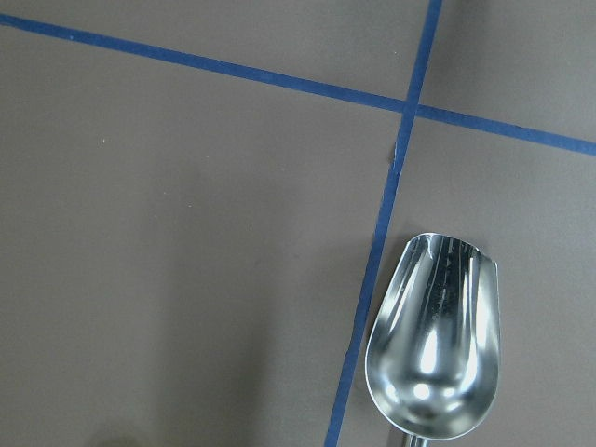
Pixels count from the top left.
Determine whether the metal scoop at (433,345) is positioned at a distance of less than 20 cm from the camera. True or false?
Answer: false
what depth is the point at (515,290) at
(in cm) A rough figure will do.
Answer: ~35 cm
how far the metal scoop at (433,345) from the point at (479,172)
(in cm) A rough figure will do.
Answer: ~14 cm
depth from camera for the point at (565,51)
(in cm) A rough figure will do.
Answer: ~35 cm
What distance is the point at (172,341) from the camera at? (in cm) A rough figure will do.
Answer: ~36 cm
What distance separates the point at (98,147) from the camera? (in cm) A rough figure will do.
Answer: ~36 cm
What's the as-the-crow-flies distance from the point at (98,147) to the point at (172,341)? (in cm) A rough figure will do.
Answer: ~17 cm
